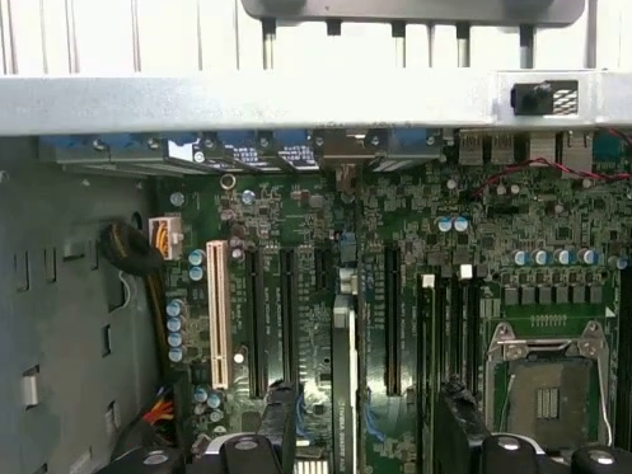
If I'm looking through this camera, how far away is the motherboard at pixel <446, 280>?
[A] 281mm [B] 166mm [C] 477mm
A
Along the viewing direction, how far away is the spot at <19, 239>?
[A] 795mm [B] 87mm [C] 181mm [D] 380mm
C
distance camera the spot at <88, 454>
[A] 89mm [B] 226mm [C] 142mm [D] 56mm
B
How far is the spot at <595, 201> from where the picture was taken?
[A] 288mm [B] 580mm [C] 1165mm [D] 2341mm
A
What's the camera depth reading for the spot at <51, 146>?
[A] 129mm [B] 89mm [C] 188mm
C
How far apart are the motherboard at pixel <446, 280> and the spot at <19, 239> in real space, point to point?
[A] 131mm [B] 207mm [C] 327mm [D] 82mm
B
Compare the depth of the spot at <318, 465> and the spot at <34, 381>. Which is farther?
[A] the spot at <34, 381> [B] the spot at <318, 465>
B
what is distance of the spot at <364, 370> to the camera
[A] 295mm [B] 203mm [C] 430mm
A
